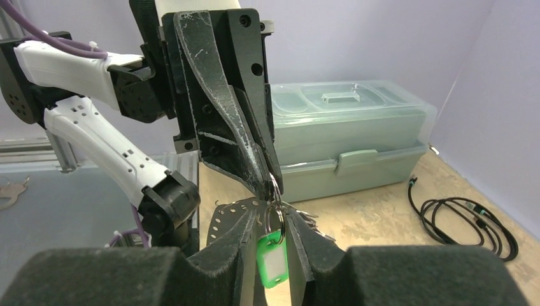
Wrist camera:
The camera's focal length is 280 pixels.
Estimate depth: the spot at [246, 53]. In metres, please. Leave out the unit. 0.172
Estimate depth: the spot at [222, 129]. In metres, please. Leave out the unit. 0.178
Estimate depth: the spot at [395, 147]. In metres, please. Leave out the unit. 0.629
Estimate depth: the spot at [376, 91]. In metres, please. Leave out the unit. 0.653
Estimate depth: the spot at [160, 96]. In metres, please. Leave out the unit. 0.283
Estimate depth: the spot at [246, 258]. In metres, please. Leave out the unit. 0.090
